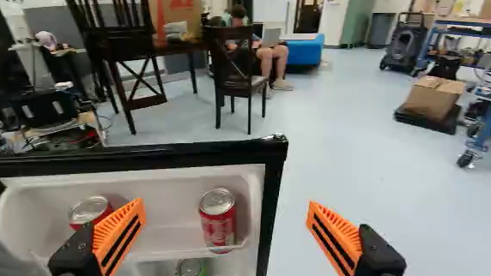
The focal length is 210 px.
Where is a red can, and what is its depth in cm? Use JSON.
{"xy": [217, 203], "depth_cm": 30.2}
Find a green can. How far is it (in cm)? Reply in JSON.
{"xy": [190, 274], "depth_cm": 39.9}
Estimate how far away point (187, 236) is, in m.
0.356
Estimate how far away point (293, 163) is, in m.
1.597
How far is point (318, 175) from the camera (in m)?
1.480
